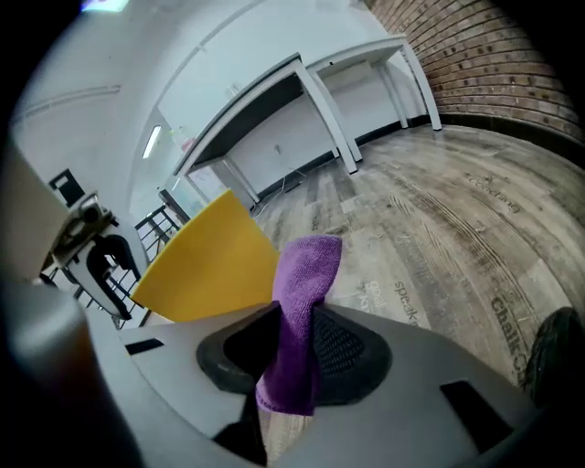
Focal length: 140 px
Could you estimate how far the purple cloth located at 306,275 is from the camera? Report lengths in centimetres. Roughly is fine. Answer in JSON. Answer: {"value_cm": 11}
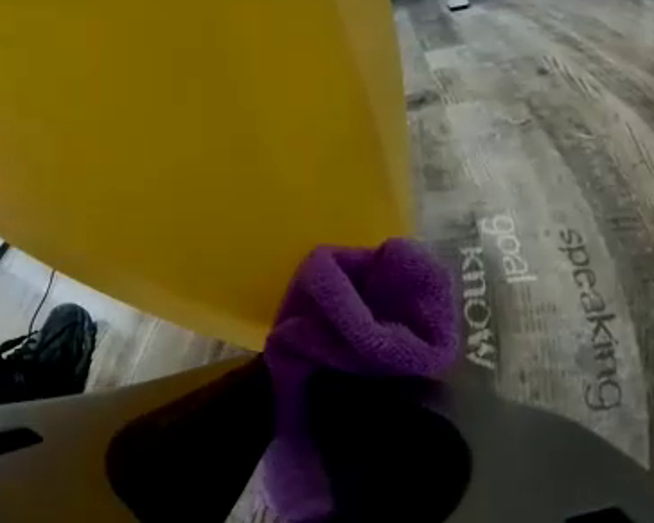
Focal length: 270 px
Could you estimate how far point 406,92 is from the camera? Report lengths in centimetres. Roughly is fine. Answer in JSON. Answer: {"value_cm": 34}
